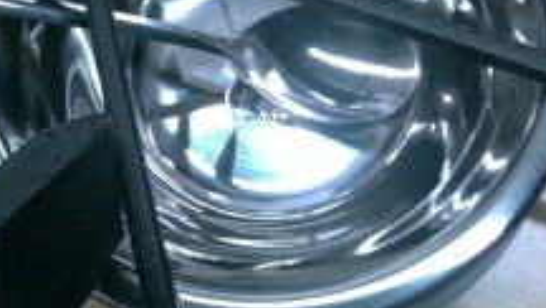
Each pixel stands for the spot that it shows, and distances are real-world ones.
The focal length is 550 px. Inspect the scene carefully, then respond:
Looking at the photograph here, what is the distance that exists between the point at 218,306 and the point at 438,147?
0.224 ft

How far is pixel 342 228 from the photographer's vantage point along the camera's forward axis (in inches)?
5.51

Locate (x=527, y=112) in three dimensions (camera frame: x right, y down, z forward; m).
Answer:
(0.052, -0.009, 0.110)

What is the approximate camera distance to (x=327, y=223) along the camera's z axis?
14.2cm

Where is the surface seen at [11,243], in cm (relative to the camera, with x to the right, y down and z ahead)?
(-3.0, 1.0, 6.5)

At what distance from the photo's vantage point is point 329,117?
0.490 ft

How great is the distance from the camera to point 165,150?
0.154 metres

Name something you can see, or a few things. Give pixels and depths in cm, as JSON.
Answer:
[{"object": "bowl", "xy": [254, 152], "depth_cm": 15.3}, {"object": "metal spoon", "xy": [324, 64], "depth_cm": 14.9}]

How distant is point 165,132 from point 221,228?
0.031 m

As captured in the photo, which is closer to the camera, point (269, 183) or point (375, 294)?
point (375, 294)

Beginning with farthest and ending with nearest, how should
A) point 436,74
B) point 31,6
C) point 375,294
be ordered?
point 436,74, point 31,6, point 375,294

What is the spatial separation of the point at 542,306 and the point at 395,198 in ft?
0.167

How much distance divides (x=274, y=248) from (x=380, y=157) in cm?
3.7

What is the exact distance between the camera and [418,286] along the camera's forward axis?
10.0 cm

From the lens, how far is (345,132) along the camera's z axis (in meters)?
0.150

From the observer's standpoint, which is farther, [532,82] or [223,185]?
[223,185]

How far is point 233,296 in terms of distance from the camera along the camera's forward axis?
0.101m

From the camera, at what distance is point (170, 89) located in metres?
0.157
